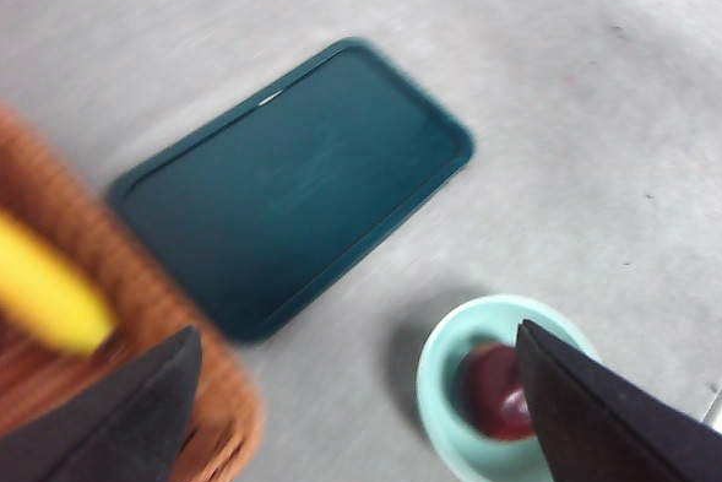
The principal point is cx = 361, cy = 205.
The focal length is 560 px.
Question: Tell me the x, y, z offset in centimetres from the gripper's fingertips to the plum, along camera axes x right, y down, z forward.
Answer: (8.4, 8.4, 21.9)

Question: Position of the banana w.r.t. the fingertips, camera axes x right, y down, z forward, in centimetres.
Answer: (-19.1, 1.3, 20.2)

